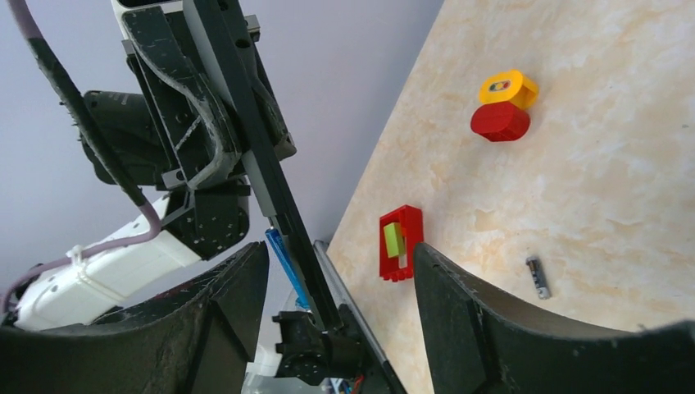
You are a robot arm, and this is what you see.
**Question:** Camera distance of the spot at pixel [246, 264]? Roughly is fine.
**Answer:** 0.12 m

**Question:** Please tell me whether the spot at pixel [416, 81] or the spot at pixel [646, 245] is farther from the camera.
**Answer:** The spot at pixel [416, 81]

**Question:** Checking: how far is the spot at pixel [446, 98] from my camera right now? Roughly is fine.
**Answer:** 0.56 m

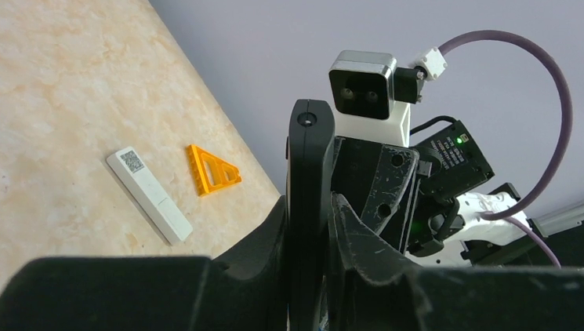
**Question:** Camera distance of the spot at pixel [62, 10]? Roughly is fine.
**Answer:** 0.52 m

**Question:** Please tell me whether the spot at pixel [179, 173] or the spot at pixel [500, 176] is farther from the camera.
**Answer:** The spot at pixel [500, 176]

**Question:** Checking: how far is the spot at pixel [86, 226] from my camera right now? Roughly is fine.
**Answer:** 0.40 m

